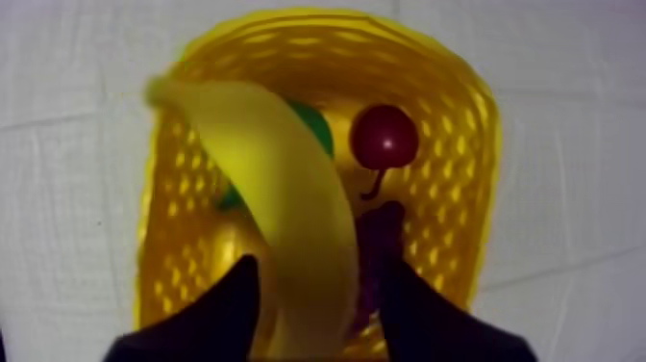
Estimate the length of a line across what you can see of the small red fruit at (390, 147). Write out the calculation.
Real size ≈ 4.3 cm
Edges: (354, 156), (418, 142)
Apparent size = √((418 - 354)² + (156 - 142)²) = 66 px
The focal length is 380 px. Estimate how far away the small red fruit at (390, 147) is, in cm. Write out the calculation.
Depth = focal length × real size / apparent size = 380 × 4.3 / 66 = 24.8 cm
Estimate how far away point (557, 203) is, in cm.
30.8
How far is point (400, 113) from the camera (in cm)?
24.1
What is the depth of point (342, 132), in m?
0.26
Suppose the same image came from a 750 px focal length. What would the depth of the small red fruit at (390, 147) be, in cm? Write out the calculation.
Depth = focal length × real size / apparent size = 750 × 4.3 / 66 = 48.9 cm
